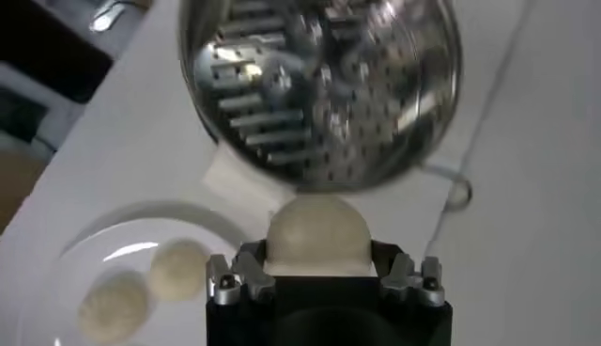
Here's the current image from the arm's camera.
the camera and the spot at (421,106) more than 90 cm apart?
No
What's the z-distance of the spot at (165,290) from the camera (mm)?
About 455 mm
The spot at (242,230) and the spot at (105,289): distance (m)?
About 0.208 m
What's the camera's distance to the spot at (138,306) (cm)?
About 44.5 cm
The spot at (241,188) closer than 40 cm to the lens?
No
